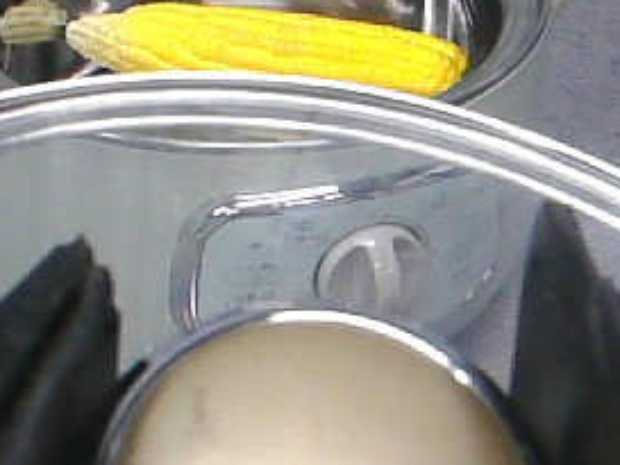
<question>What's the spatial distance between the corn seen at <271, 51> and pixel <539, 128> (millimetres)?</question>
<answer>184 millimetres.</answer>
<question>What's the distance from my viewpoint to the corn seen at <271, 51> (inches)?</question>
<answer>17.8 inches.</answer>
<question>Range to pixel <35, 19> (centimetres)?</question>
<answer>46.1 centimetres.</answer>
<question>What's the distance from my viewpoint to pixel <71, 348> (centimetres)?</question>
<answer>10.2 centimetres.</answer>
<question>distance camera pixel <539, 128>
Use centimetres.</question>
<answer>57.5 centimetres.</answer>
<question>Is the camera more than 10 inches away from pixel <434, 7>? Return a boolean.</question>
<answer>True</answer>
